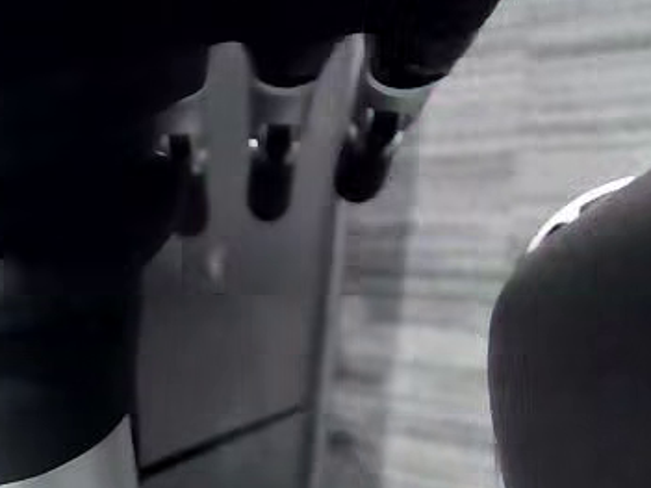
Question: Of the two, the point at x=30, y=429 and the point at x=587, y=51, which is closest to the camera? Use a full sentence.
Answer: In the depth comparison of the point at x=30, y=429 and the point at x=587, y=51, the closer one is the point at x=30, y=429.

Question: Depth reading at the point at x=555, y=104? Roughly is fine. Tell me briefly.
Answer: The scene depth at the point at x=555, y=104 is 600 millimeters.

Question: Compute the depth of the point at x=429, y=462 in camera coordinates. Roughly is fine. Tell me briefly.
Answer: The point at x=429, y=462 sits 597 millimeters from the camera.

Question: Work out how far the point at x=590, y=13 is from the camera's viewpoint. Roughly is fine. Use a full sentence.
Answer: The distance between the lens and the point at x=590, y=13 is 599 millimeters.

Question: Estimate the true distance between the point at x=30, y=429 and the point at x=555, y=104. Roughly is fine. Use a full sentence.
Answer: The point at x=555, y=104 lies at a distance from the point at x=30, y=429 of about 615 millimeters.

Question: Depth estimate for the point at x=546, y=203, please. Roughly is fine. Use a full sentence.
Answer: By my estimate, the point at x=546, y=203 is 591 millimeters from the camera.

Question: please estimate depth for the point at x=527, y=130
Roughly is fine. Use a full sentence.
Answer: The camera sees the point at x=527, y=130 at a depth of 605 millimeters.

